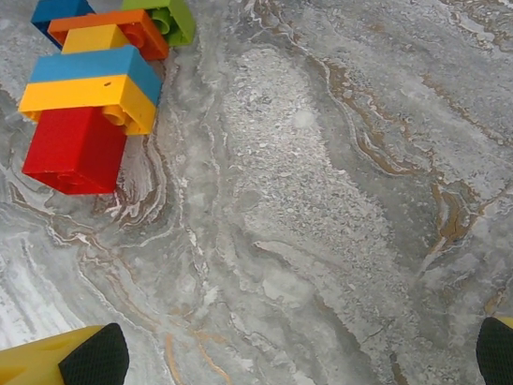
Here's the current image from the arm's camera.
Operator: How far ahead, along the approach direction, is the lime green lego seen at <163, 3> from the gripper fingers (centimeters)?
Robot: 17.3 centimeters
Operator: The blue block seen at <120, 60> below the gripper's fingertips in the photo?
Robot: no
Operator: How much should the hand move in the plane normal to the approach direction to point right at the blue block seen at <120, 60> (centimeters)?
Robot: left: 9.8 centimeters / up: 5.7 centimeters
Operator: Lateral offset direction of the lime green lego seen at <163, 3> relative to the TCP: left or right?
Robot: left
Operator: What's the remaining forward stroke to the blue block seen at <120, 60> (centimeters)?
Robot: 14.6 centimeters
